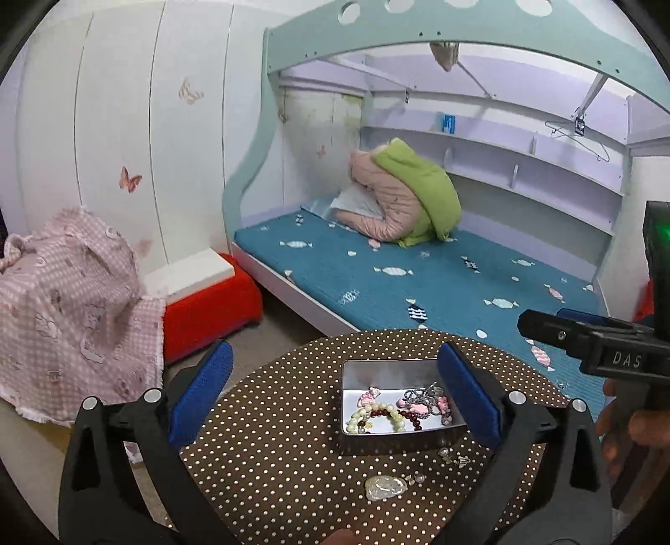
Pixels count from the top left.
Calculate the distance from the polka-dot worktop at column 293, row 440 to the spot at column 135, row 382.
67.4 cm

Report the depth value at the spot at column 344, row 271.
111.1 cm

Less than 10 cm from the camera: is that where the polka-dot worktop at column 293, row 440 is? True or false?
False

i need the depth for the spot at column 461, row 195
153.0 cm

Quick one: depth of the spot at column 352, row 83?
150.7 cm

distance camera the spot at column 135, row 382
56.4 cm

Along the viewing direction, how far away is the spot at column 343, row 345?
38.7 cm

What's the camera's distance to the spot at column 460, row 128?
133.7 cm

